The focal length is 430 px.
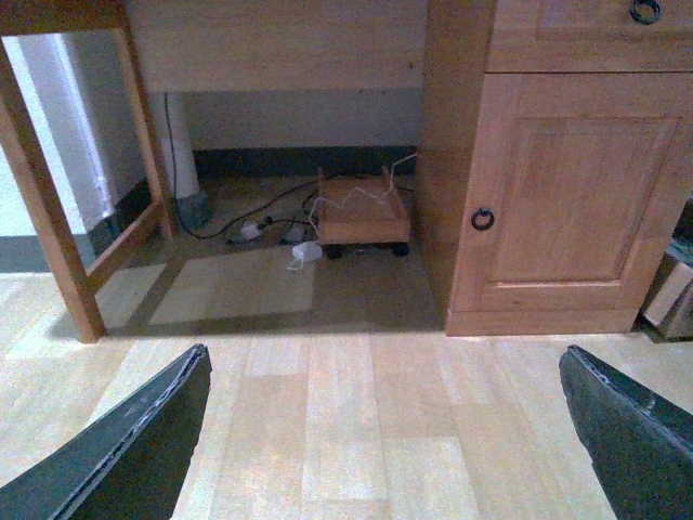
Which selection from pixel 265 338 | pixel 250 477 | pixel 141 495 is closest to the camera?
pixel 141 495

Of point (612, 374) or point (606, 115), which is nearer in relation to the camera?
point (612, 374)

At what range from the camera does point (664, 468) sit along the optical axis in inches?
2.81

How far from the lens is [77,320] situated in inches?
34.92

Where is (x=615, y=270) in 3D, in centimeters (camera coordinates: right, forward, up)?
(54.3, 86.5, -1.0)

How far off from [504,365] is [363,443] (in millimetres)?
332

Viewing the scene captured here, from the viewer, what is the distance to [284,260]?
1197 mm

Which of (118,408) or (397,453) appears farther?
(397,453)

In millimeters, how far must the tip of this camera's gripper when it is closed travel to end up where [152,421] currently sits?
49

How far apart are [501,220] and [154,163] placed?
93.5cm

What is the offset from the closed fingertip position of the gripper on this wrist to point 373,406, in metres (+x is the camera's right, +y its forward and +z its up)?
(0.039, 0.672, -0.232)

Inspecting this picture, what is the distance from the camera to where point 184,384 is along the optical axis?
0.280 ft

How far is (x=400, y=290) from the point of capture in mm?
1067

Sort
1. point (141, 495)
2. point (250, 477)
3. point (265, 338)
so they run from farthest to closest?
point (265, 338)
point (250, 477)
point (141, 495)

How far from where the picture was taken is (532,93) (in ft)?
2.257

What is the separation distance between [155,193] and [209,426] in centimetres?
76.7

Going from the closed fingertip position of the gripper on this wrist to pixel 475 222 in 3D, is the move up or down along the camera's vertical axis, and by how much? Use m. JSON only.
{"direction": "up", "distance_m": 0.102}

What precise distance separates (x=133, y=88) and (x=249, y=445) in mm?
911

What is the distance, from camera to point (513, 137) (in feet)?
2.376

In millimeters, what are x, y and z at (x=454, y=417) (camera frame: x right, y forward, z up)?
(187, 750, -266)

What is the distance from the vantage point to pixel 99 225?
114.3 cm

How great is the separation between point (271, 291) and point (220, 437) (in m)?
0.419

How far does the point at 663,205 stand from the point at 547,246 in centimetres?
21.5

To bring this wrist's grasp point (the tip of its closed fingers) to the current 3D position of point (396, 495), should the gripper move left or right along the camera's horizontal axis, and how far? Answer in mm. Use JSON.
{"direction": "right", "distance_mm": 66}

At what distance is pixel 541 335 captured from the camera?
36.32 inches

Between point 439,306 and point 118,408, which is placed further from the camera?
point 439,306

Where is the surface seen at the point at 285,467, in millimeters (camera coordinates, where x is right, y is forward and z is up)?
(-97, 673, -317)
